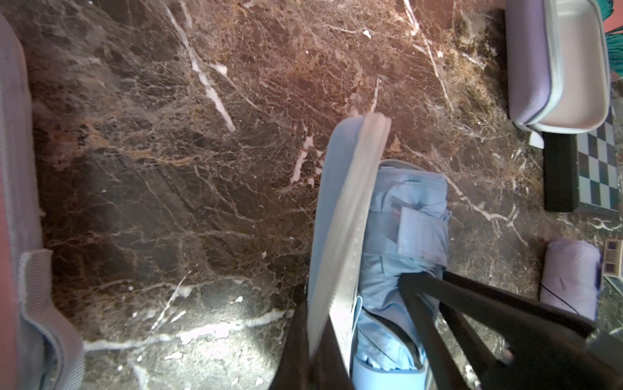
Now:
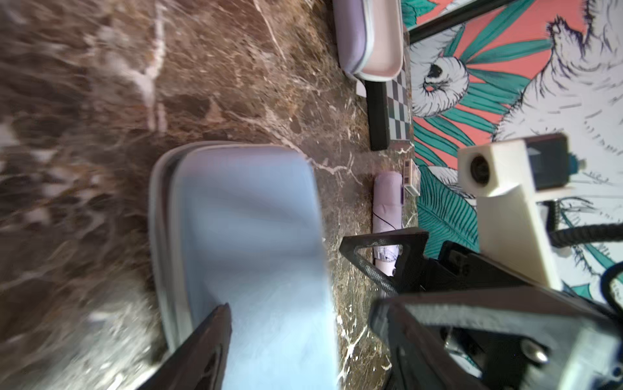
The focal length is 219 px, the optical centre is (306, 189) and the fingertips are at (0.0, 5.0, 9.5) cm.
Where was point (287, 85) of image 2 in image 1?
[452, 130]
